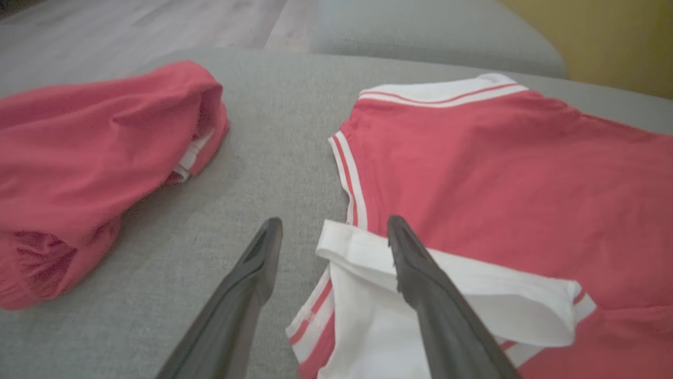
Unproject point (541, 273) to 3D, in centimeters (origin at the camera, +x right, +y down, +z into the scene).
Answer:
(12.7, 5.2, 15.9)

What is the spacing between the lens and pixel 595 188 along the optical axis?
0.681ft

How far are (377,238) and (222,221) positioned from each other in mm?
101

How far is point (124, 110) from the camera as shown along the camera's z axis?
0.500 feet

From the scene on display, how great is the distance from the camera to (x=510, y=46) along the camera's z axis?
1.788 ft

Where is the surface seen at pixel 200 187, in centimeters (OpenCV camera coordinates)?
(-9.8, -0.2, 19.0)

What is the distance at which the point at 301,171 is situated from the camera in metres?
0.20

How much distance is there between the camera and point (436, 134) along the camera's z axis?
0.22m

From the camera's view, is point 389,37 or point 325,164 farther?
point 389,37

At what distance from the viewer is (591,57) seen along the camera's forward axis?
55.6 centimetres

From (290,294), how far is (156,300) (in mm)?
75

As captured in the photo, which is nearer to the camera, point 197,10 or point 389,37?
point 389,37

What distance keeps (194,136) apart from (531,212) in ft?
0.82

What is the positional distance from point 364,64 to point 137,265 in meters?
0.32

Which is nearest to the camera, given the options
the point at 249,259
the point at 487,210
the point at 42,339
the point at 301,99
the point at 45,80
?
the point at 249,259

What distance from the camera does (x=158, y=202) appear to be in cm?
17.9

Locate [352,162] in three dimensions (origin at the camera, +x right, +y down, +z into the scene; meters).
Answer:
(0.012, -0.021, 0.206)

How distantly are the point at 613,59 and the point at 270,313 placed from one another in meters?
0.78

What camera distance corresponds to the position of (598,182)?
21.2cm

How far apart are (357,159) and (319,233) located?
0.07 meters

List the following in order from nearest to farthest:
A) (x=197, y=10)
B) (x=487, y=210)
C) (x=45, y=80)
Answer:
(x=487, y=210) < (x=45, y=80) < (x=197, y=10)

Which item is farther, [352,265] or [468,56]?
[468,56]

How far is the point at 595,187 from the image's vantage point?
0.681ft
